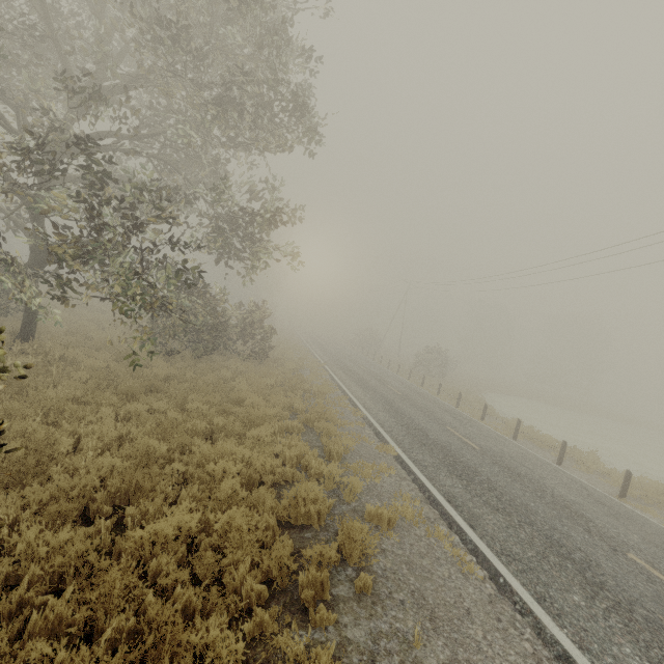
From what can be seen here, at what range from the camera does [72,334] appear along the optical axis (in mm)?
13633

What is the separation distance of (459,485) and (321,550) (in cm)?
535

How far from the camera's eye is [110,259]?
746cm

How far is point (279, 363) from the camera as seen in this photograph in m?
20.3

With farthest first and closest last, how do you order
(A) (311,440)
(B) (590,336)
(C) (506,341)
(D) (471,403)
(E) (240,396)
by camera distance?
(C) (506,341)
(B) (590,336)
(D) (471,403)
(E) (240,396)
(A) (311,440)

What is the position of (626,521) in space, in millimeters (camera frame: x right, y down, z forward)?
(7856, 5057, 8867)

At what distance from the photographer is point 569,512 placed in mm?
8430

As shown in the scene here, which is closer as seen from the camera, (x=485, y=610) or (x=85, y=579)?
(x=85, y=579)

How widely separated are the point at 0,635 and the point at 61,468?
3078 mm

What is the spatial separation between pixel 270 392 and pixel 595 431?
103ft

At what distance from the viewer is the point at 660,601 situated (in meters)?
5.66

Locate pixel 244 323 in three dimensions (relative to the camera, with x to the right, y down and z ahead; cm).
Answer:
(-493, -50, 1866)

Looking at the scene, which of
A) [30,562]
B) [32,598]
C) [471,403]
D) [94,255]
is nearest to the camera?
[32,598]

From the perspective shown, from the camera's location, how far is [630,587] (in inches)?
230

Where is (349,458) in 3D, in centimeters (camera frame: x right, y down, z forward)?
(47, 346, 912)

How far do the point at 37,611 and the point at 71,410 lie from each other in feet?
15.0

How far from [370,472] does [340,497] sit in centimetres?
142

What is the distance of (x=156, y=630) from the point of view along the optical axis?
3273mm

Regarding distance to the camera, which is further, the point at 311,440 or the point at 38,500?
the point at 311,440

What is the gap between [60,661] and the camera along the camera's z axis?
9.50ft

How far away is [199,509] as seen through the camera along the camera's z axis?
220 inches

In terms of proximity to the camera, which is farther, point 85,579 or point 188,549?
point 188,549

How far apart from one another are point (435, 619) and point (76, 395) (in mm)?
9098
